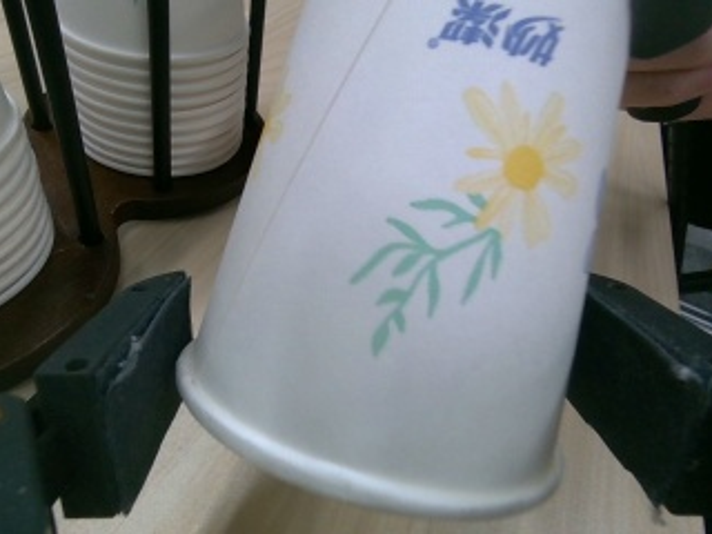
The distance between the lens and the cup at (410,277) is 6.5 centimeters.
The distance separating the cup at (410,277) and the point at (561,94) is roughly 3.2 centimeters.
Relative to the camera, the point at (45,256) is deeper than the point at (406,463) by 8.6 centimeters.
